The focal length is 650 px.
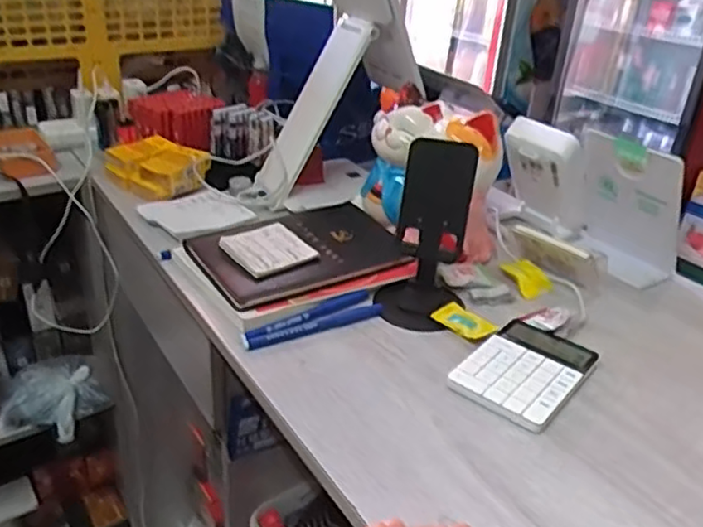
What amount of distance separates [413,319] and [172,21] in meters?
0.645

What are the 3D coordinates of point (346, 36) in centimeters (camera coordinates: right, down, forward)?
(-0.7, -27.9, 80.4)

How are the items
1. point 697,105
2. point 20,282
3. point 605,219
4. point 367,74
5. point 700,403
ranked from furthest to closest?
point 697,105
point 20,282
point 367,74
point 605,219
point 700,403

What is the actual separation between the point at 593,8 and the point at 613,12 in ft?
0.233

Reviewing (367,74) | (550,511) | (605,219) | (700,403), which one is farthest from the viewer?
(367,74)

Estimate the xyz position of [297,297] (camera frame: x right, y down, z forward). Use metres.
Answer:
(-0.053, 0.034, 0.636)

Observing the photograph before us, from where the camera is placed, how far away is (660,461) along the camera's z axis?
0.497 metres

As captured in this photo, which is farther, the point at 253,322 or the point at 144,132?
the point at 144,132

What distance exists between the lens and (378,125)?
2.492ft

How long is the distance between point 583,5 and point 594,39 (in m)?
0.136

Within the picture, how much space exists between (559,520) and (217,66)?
32.06 inches

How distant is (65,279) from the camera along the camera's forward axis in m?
1.036

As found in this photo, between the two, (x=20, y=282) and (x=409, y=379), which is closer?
(x=409, y=379)

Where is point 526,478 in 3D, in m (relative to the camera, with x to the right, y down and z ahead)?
(0.125, 0.154, 0.477)

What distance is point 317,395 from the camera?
21.24 inches

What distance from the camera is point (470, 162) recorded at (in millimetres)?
610

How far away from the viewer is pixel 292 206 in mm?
823

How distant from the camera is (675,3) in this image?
2.029 m

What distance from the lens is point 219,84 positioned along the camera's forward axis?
1.021 metres

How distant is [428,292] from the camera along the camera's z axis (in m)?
0.663

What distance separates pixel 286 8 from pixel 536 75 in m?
1.699

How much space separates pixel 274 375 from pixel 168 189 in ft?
1.147

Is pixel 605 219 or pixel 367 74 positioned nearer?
pixel 605 219
